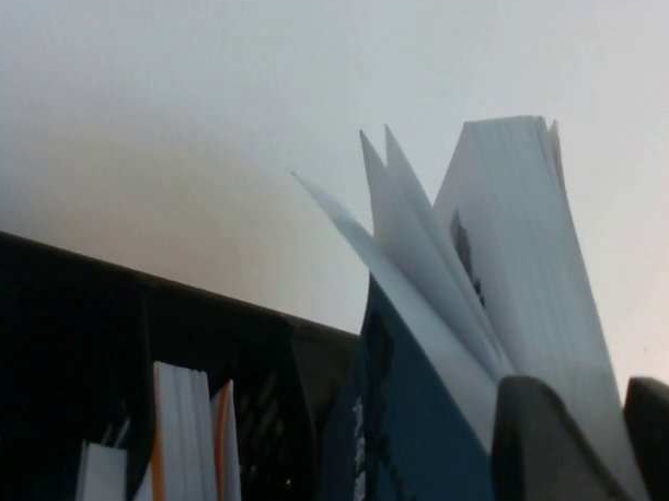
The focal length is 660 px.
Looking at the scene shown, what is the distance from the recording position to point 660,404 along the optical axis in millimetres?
99

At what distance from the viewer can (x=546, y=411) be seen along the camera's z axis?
95mm

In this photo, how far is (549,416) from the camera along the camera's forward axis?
3.68 inches

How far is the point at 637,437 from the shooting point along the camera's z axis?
0.106 metres

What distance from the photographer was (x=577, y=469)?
0.080 meters

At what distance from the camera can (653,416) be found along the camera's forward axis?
10.1 centimetres
